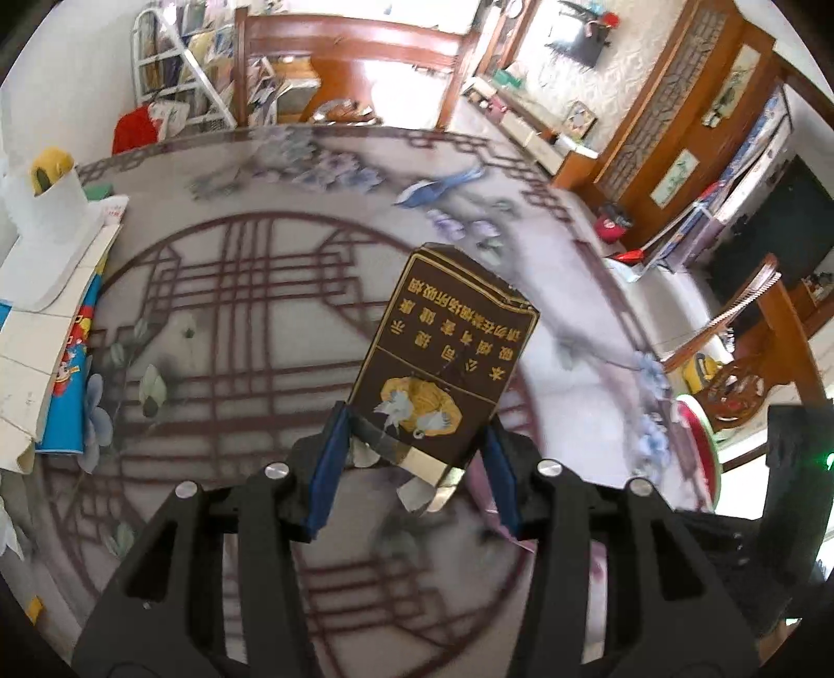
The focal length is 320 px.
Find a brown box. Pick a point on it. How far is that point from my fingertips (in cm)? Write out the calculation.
Where the fingertips would meet: pixel (414, 411), depth ≈ 13.1 cm
Brown box: pixel (453, 333), depth ≈ 10.3 cm
Ahead = object depth - fingertip depth = 10.3 - 13.1 = -2.8 cm
Right of the fingertips ≈ 1.3 cm
Down from the fingertips ≈ -3.3 cm
Total distance = √(ahead² + right² + down²) = √((-2.8)² + 1.3² + (-3.3)²) = 4.5 cm
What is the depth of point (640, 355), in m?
0.319
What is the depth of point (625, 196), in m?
1.881
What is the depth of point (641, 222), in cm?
183.7
